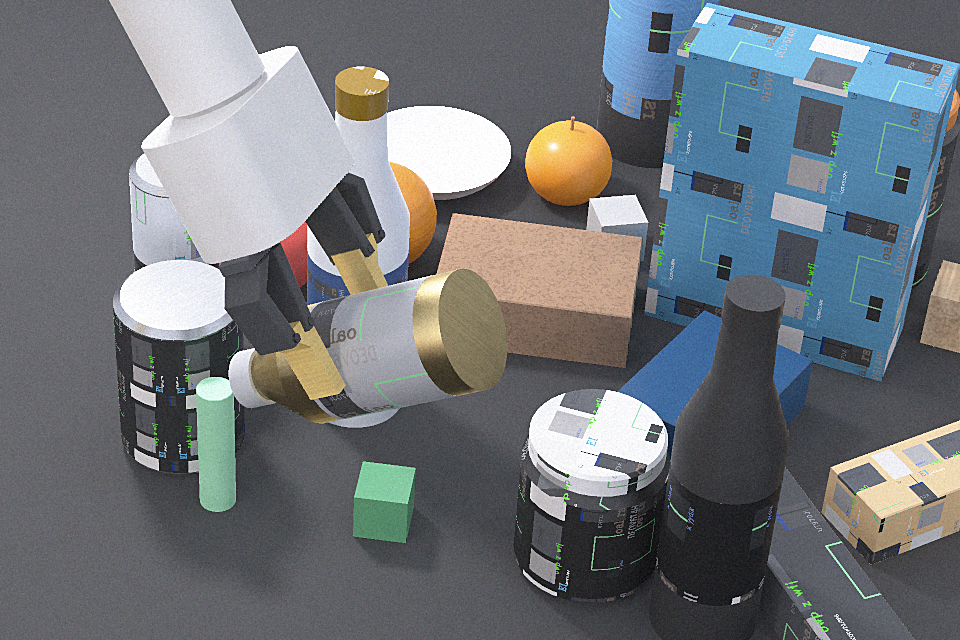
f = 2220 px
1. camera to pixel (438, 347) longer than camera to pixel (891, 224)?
No
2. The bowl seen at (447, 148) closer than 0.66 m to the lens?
No
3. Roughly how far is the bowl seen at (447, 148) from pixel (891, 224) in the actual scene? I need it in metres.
0.37
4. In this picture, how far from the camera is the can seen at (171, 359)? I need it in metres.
1.26
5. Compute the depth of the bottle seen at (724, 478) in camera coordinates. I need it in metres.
1.14
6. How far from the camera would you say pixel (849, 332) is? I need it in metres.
1.41
